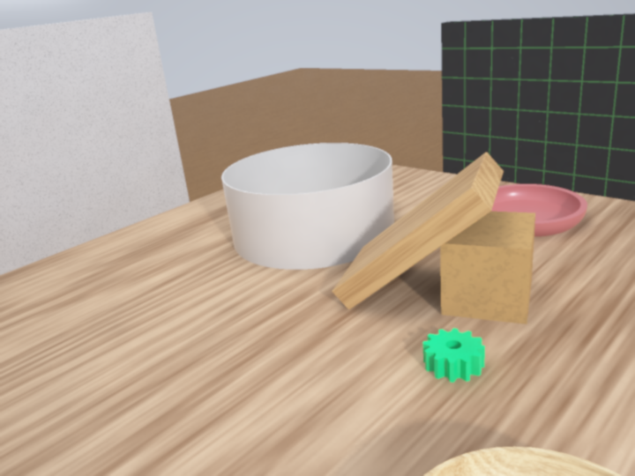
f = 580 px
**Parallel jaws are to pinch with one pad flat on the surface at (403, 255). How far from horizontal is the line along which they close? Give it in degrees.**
0

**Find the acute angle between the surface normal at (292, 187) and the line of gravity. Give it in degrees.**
89

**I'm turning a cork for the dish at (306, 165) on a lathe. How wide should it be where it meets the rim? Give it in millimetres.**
138

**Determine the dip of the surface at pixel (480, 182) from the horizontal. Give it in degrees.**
49

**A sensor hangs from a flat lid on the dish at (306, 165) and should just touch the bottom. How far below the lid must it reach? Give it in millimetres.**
53

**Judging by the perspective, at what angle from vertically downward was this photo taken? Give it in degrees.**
66

